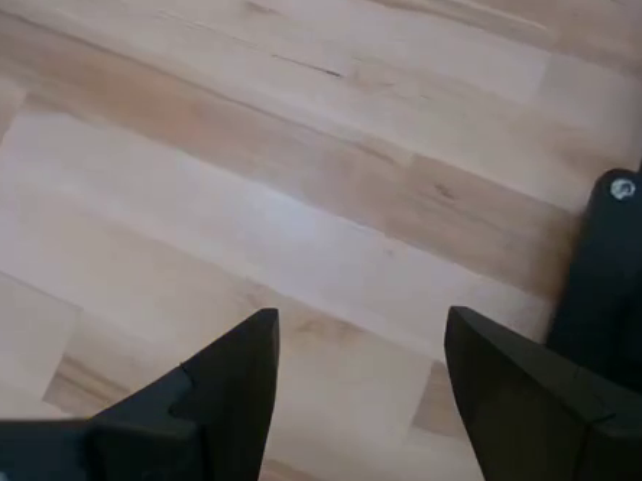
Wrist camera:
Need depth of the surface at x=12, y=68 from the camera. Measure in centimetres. It's about 24.3 cm away.
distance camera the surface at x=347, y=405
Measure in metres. Maybe 0.207 m.
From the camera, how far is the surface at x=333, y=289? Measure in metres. Around 0.216 m.
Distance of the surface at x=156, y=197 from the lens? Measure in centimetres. 22.8 cm from the camera.
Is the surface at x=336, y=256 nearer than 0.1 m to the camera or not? Nope
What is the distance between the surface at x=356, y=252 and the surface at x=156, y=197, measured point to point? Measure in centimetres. They're about 9.9 cm apart.
